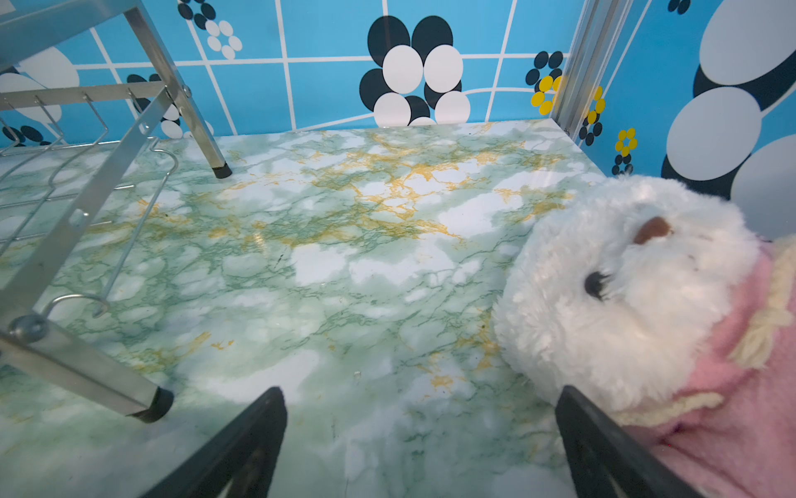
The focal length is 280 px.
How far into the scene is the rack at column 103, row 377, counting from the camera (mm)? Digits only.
126
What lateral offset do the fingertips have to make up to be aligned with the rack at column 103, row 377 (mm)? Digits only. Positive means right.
-142
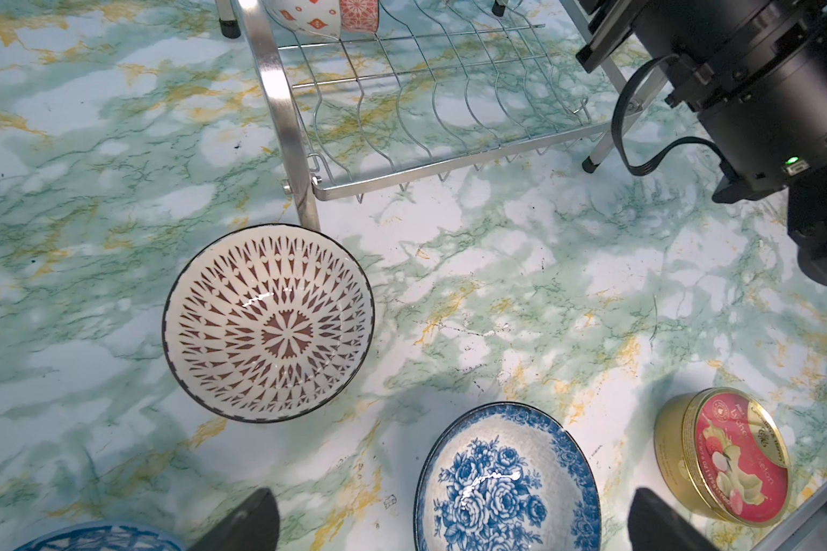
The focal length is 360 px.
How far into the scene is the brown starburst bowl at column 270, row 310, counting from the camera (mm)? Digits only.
257
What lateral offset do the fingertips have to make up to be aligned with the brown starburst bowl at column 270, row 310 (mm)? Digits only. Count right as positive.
-125
